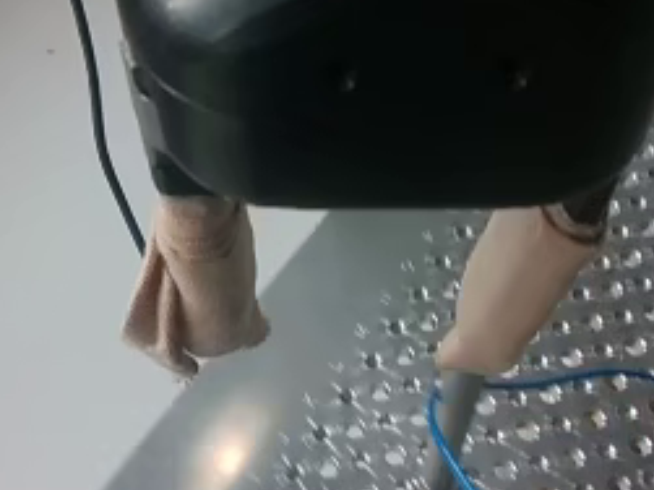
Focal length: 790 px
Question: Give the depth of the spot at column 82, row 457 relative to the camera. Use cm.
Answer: about 101.2cm

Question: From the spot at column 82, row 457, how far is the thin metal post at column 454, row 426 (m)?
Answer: about 0.873m

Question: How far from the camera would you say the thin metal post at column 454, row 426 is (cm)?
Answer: about 24.6cm

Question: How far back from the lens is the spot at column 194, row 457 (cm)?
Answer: about 32.5cm

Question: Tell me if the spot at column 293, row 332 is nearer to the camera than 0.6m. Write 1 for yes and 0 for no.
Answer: 1

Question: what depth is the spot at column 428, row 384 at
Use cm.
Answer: about 33.8cm

